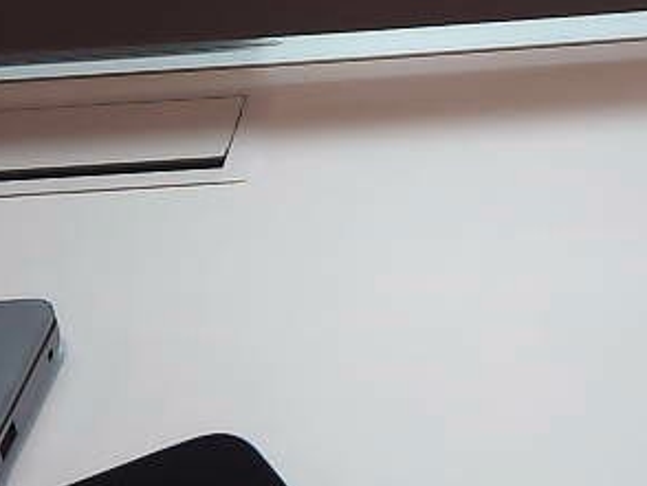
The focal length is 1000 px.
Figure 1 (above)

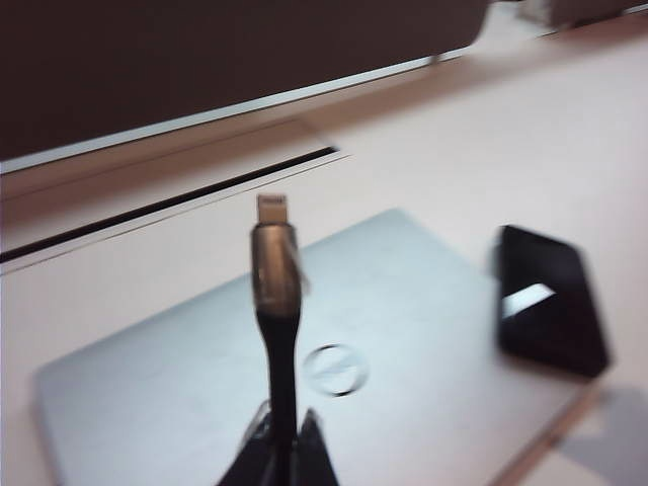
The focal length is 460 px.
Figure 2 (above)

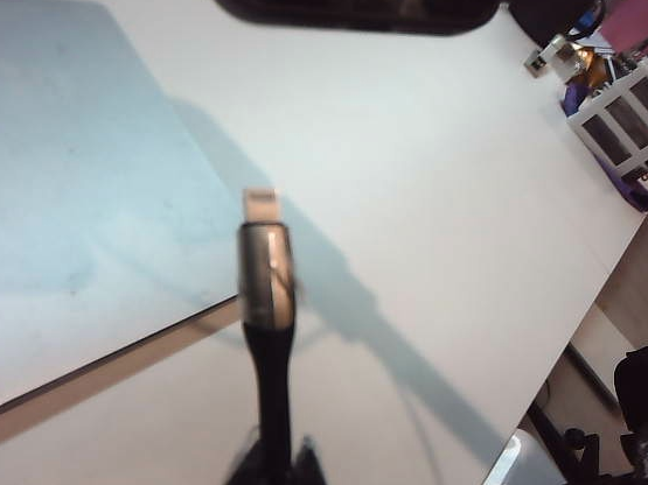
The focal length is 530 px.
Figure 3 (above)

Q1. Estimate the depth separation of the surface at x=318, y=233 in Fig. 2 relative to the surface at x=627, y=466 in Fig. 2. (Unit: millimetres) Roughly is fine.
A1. 148 mm

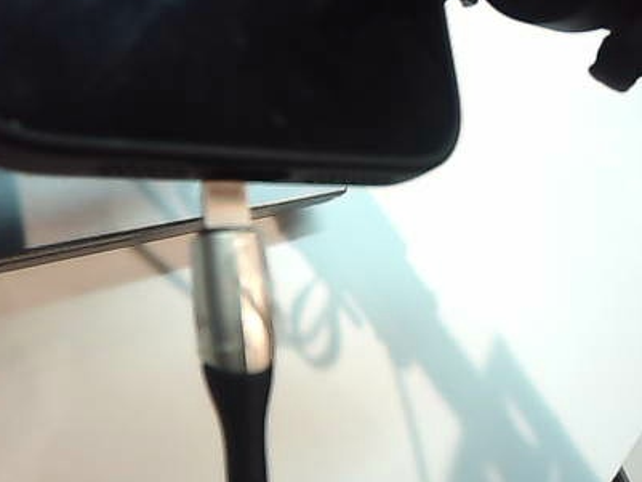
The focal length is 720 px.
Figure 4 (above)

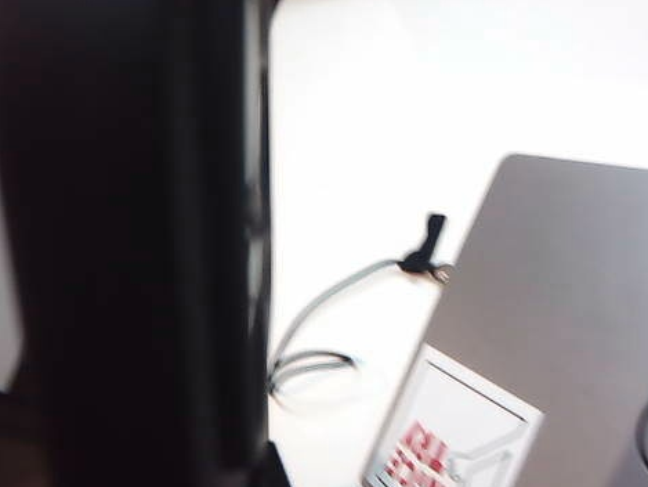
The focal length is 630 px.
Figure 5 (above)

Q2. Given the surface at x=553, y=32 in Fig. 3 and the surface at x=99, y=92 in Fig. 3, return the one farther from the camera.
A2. the surface at x=553, y=32 in Fig. 3

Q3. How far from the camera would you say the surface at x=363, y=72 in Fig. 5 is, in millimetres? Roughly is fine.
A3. 616 mm

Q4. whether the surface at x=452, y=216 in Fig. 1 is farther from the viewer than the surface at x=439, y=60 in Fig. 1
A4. no

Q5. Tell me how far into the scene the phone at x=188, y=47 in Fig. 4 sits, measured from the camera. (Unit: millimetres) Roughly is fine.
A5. 94 mm

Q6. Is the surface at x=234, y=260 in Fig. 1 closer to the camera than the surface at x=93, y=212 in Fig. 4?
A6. no

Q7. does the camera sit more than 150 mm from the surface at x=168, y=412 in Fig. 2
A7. yes

